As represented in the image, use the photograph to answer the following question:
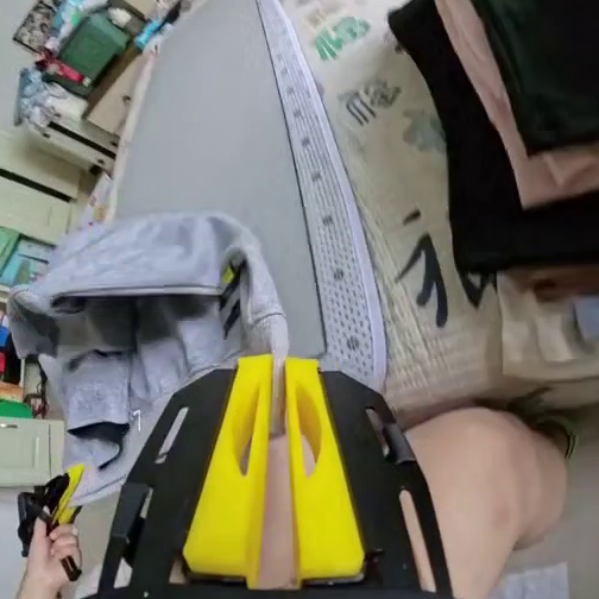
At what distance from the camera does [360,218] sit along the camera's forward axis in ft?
1.119

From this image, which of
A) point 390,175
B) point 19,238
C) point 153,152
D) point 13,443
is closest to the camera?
point 390,175

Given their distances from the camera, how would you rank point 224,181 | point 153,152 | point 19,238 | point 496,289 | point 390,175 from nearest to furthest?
point 496,289 → point 390,175 → point 224,181 → point 153,152 → point 19,238

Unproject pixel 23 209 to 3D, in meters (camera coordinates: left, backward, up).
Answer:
(1.970, -1.933, 0.758)

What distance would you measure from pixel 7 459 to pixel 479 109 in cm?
241.7

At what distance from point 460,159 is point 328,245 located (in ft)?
0.485

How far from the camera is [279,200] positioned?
0.390 m

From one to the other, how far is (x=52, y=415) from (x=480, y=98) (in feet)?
8.801

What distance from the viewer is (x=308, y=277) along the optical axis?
1.103 feet

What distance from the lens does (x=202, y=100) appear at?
60.8 cm

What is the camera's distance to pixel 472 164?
0.853 ft

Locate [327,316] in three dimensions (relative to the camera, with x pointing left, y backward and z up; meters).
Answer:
(-0.026, -0.311, -0.015)

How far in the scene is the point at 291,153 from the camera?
16.00 inches

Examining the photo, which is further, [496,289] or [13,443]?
[13,443]

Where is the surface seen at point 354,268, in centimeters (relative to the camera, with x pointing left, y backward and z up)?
(-5.1, -31.1, 3.0)

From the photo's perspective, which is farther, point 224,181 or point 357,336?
point 224,181

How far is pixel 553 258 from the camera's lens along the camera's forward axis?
197 mm

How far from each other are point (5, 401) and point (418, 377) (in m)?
2.506

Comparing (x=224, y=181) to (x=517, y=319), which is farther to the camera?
(x=224, y=181)

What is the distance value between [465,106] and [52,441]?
7.920 feet

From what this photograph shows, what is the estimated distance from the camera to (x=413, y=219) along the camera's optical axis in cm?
30.7

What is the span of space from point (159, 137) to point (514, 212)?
0.696m

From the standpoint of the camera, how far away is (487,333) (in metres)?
0.251
